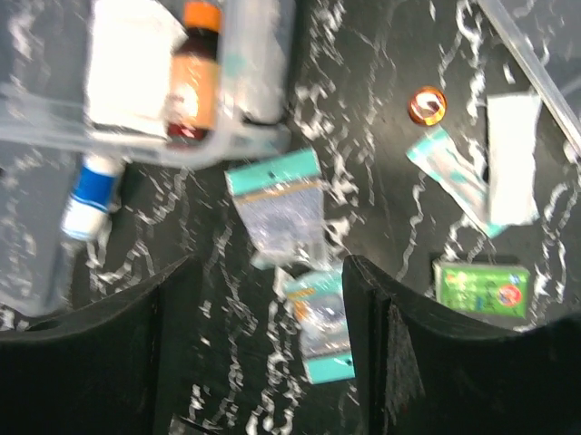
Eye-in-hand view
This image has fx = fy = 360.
By how much should the gripper move forward to bring its tips level with the green box at (478, 289) in cm?
3.7
How much more forward travel do the fingers need to be level with the teal-edged packet at (315, 294) in cm?
5.9
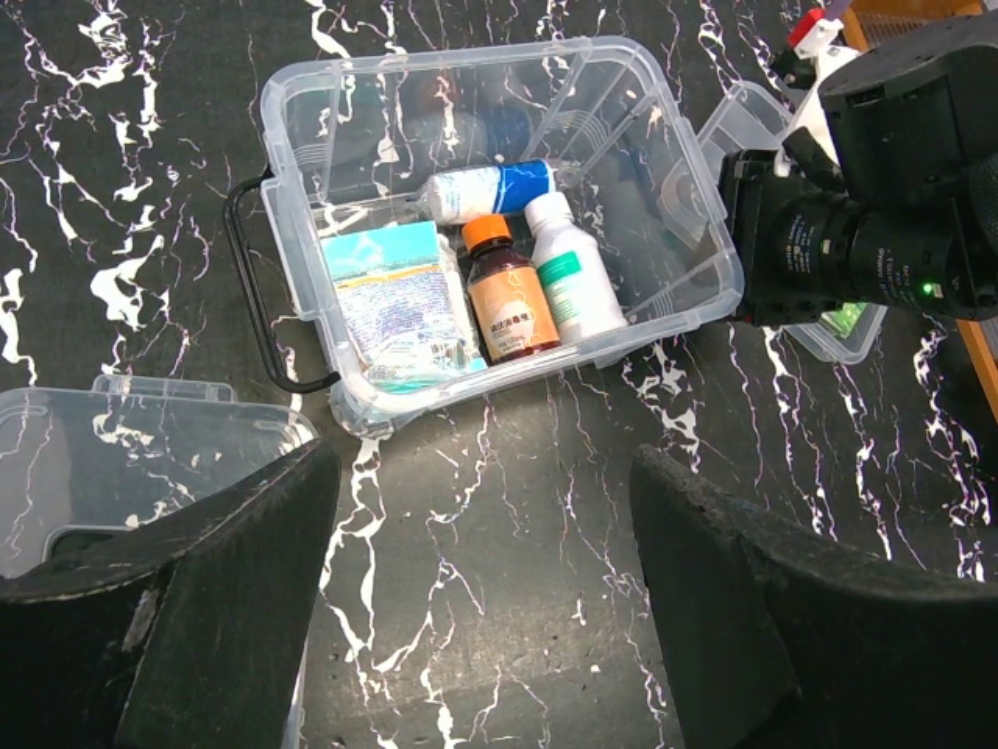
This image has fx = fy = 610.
By how much should the gripper move forward to bring its tips level with the orange-capped brown bottle at (504, 284) in cm?
19.7
How much more forward travel do the fingers need to be level with the white bottle at (566, 258) in cm?
22.2
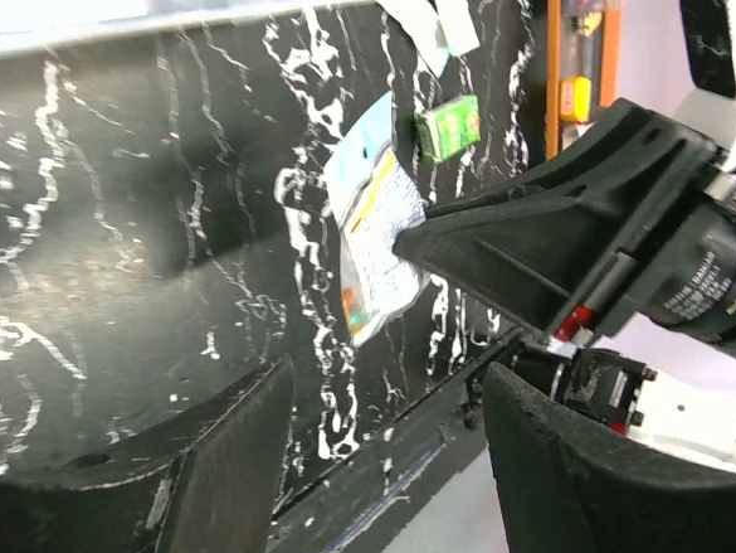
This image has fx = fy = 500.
By how much should the gripper move forward to bring its tips level with the green box at (448, 126) in cm?
24.4
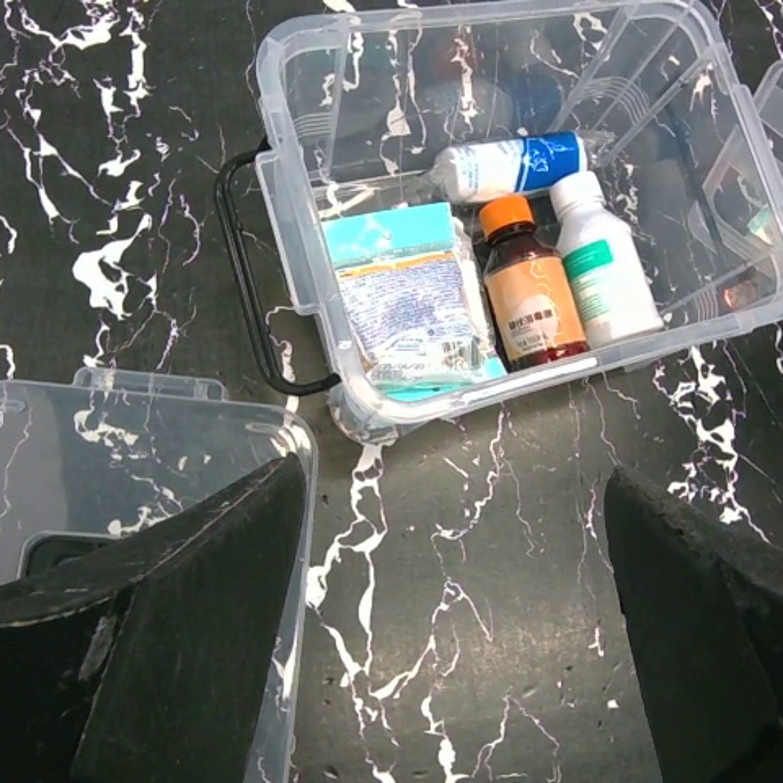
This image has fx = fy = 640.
By how much should the gripper move forward to bring its tips level with the white bottle at (594, 245) in cm?
20.9
